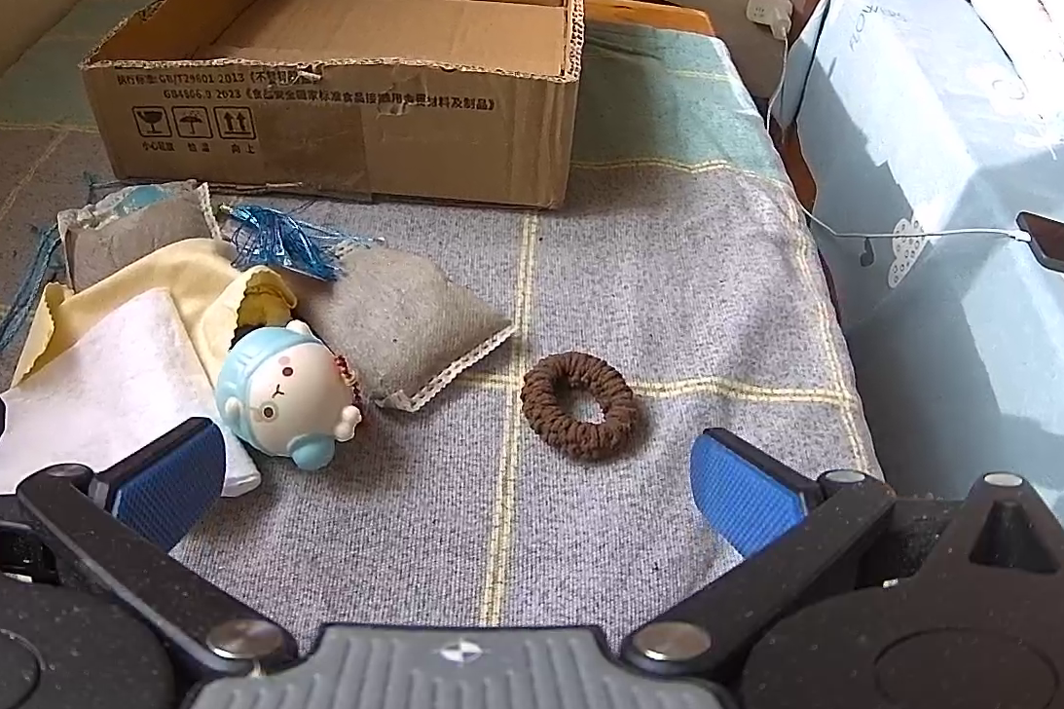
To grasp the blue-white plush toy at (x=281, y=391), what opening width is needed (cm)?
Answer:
5
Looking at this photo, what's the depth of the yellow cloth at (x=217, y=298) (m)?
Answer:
0.28
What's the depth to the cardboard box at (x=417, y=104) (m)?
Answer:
0.32
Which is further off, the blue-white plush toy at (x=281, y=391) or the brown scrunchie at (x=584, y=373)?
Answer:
brown scrunchie
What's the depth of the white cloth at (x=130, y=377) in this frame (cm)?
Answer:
26
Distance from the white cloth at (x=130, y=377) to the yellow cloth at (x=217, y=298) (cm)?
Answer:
5
